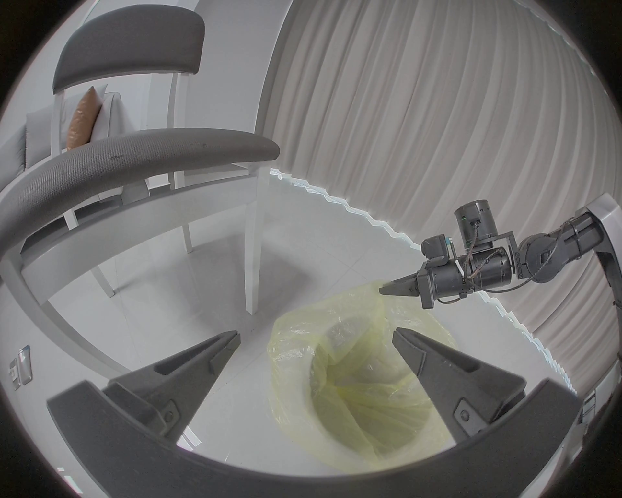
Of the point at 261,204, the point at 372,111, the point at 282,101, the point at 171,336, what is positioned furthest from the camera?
the point at 282,101

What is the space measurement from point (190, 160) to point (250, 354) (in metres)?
0.431

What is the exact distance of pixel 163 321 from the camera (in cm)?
34.8

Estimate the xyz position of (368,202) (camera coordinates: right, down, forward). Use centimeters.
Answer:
(46.1, -39.3, 130.6)

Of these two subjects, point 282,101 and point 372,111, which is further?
point 282,101

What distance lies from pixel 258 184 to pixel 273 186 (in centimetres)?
122.4

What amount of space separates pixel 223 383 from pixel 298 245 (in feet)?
2.010

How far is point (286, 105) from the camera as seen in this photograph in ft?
4.315

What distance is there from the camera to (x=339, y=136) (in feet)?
4.075

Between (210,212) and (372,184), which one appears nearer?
(210,212)

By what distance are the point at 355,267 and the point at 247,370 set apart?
1.984ft

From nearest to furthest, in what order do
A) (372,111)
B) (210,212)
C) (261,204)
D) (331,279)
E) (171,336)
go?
(210,212) < (261,204) < (171,336) < (331,279) < (372,111)

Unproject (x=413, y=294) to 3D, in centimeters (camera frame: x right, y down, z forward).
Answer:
(16.1, 7.0, 23.5)

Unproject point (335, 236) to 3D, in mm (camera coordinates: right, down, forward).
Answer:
(133, -76, 946)

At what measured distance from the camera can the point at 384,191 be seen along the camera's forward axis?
3.835 ft

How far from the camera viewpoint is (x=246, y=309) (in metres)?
0.461

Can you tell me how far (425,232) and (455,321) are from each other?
659 mm

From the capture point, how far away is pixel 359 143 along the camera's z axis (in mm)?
1164

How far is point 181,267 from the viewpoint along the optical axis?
504 millimetres

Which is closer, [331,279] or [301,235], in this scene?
[331,279]

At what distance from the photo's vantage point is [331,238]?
0.925m

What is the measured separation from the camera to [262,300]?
1.679ft

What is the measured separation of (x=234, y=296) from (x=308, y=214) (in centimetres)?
74.5
